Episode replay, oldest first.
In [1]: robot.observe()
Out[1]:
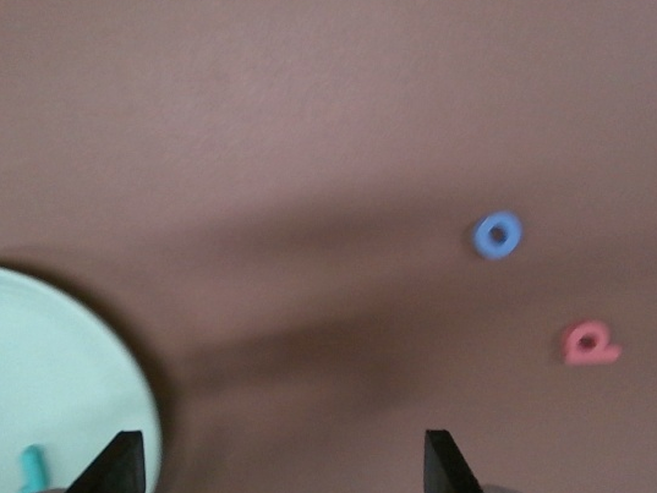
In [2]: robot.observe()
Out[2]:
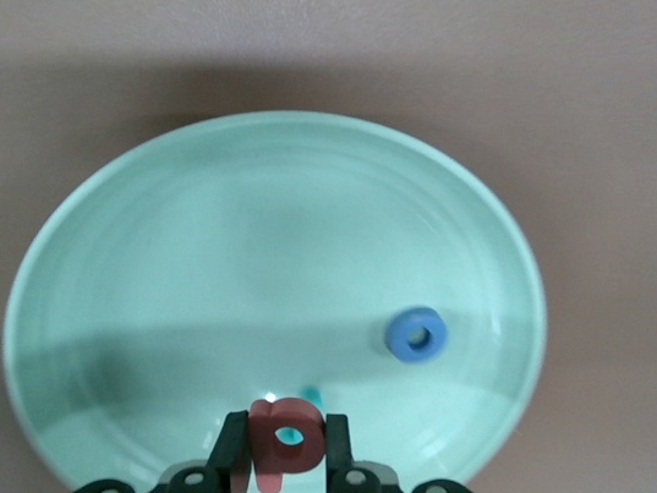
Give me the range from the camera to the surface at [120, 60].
Approx. 14.9 centimeters.

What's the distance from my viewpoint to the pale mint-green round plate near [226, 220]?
Approx. 16.9 centimeters.

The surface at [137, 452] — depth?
Approx. 19.3 centimeters.

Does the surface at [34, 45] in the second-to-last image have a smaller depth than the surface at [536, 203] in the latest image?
No.

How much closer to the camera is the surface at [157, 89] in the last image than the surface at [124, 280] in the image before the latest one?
10.7 centimeters.

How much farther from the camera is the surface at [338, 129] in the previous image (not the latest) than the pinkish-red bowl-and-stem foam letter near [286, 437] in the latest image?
10.6 centimeters.

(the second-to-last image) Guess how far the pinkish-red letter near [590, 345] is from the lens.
Approx. 28.5 centimeters.

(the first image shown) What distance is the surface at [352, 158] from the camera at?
Approx. 25.9 centimeters.

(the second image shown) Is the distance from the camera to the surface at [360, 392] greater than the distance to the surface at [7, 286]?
Yes.

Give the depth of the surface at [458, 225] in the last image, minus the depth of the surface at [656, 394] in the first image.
-12.0 centimeters.

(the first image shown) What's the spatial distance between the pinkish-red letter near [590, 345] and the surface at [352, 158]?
Approx. 18.1 centimeters.

